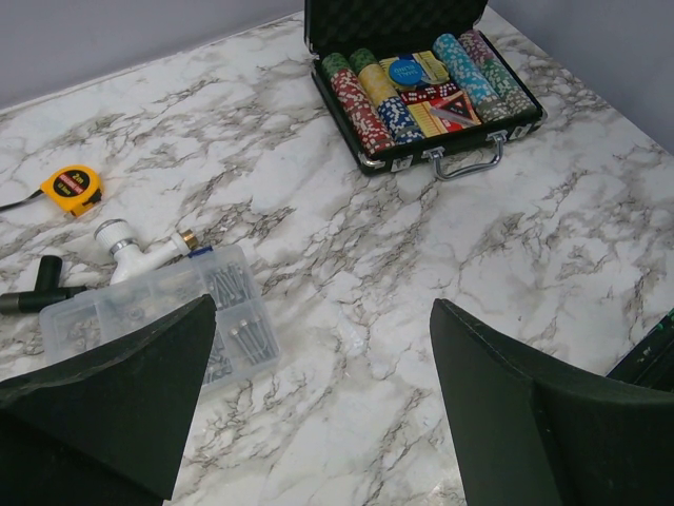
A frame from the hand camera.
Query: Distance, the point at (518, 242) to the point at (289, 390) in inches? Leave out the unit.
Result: 13.5
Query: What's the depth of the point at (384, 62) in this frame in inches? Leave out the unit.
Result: 24.5
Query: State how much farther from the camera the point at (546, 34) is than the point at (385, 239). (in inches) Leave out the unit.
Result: 8.1
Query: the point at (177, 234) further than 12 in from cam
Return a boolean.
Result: true
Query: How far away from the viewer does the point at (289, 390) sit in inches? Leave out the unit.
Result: 16.7
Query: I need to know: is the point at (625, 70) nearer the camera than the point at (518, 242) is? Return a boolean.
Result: false
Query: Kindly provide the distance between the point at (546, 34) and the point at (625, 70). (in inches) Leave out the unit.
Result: 5.9
